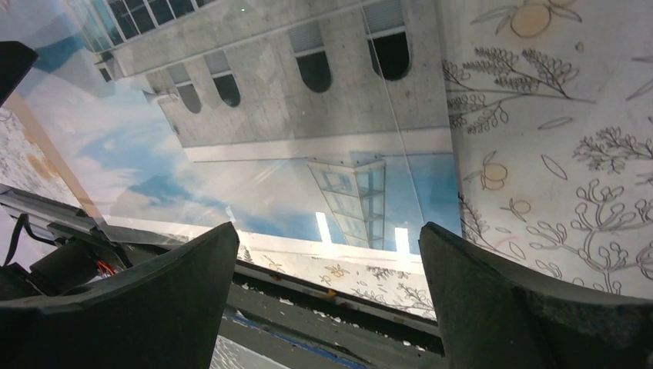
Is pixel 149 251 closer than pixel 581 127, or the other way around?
pixel 581 127

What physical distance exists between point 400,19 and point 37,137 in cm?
42.2

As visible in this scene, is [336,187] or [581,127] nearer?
[581,127]

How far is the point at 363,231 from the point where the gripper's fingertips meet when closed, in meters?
0.051

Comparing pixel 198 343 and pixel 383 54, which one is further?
pixel 383 54

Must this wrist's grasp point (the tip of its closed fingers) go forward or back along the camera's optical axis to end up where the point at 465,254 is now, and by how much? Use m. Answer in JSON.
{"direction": "back", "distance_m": 0.048}

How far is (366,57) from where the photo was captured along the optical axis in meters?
0.139

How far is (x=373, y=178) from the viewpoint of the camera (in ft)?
0.562

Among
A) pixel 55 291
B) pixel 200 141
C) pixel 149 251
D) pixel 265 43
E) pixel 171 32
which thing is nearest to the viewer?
pixel 265 43

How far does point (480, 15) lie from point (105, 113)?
276 millimetres

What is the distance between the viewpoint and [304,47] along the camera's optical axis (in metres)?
0.150

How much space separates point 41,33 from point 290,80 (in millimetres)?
222

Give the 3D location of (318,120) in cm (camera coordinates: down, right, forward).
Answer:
(-3.4, -0.6, 16.8)

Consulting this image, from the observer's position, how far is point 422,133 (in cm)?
14.5

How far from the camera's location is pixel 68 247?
1.516 ft

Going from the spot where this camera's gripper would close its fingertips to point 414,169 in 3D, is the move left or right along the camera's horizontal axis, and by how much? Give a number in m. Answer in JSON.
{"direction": "right", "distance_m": 0.041}

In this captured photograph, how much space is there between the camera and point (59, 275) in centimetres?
44.1

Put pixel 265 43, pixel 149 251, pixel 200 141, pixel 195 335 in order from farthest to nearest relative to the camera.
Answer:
pixel 149 251
pixel 200 141
pixel 265 43
pixel 195 335

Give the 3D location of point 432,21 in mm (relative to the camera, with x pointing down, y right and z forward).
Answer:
(-60, 37, 120)

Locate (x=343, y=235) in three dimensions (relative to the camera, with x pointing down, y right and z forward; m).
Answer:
(0.029, 0.009, 0.205)

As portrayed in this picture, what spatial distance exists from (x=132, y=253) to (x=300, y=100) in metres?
0.372

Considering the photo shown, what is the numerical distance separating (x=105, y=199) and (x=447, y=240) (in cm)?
37.5

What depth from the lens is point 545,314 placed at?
6.2cm

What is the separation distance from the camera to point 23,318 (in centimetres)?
4.7

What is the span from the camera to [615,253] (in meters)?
0.135

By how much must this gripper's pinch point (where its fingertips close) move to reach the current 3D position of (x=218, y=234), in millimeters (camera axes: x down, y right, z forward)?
(-1, -41, -24)
